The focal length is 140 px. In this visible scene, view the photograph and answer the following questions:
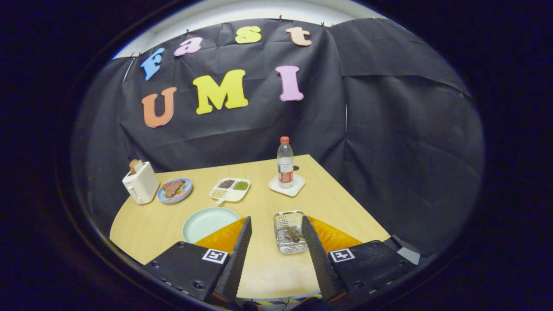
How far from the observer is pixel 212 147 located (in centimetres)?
88.3

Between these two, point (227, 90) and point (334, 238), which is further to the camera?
point (227, 90)

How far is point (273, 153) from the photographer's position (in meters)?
1.01

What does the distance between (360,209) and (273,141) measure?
74.8 cm

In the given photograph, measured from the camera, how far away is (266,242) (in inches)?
12.34

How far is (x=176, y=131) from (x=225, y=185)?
0.62m

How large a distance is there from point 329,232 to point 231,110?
3.028ft

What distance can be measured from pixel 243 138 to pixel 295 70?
0.67 metres

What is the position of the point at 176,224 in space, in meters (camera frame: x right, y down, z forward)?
(-0.375, 0.270, 0.335)

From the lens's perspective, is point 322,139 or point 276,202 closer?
point 276,202

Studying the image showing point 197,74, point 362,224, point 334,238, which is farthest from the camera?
point 197,74

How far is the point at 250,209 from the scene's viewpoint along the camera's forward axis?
0.46 m

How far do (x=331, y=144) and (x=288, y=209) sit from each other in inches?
29.21

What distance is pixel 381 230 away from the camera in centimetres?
27.1

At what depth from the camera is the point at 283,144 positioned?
493mm

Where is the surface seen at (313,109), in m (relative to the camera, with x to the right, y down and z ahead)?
(0.240, -0.413, 0.924)

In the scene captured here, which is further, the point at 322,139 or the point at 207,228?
the point at 322,139

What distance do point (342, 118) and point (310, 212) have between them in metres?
0.83

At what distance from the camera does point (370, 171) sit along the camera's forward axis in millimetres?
811

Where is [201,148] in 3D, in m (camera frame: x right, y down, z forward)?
(-0.549, -0.082, 0.862)

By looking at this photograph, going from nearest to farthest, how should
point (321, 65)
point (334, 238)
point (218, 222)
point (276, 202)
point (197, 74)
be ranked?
point (334, 238), point (218, 222), point (276, 202), point (197, 74), point (321, 65)

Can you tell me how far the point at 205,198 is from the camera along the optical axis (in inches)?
20.01

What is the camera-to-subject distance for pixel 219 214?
15.95 inches
